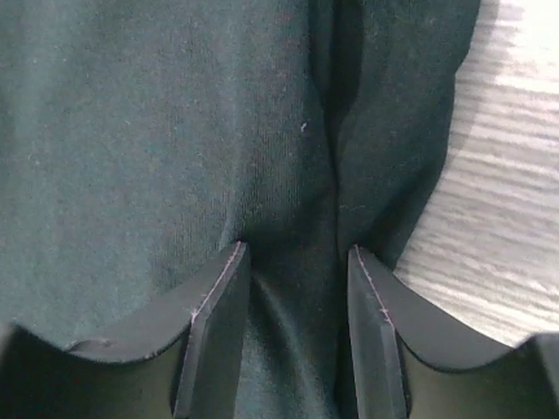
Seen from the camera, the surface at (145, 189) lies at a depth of 175 millimeters.
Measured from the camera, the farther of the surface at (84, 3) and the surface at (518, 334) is the surface at (84, 3).
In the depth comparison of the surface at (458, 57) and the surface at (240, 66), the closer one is the surface at (458, 57).
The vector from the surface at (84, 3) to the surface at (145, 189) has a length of 67 millimeters.
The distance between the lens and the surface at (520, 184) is 124 millimeters.
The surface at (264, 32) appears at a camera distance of 139 millimeters.
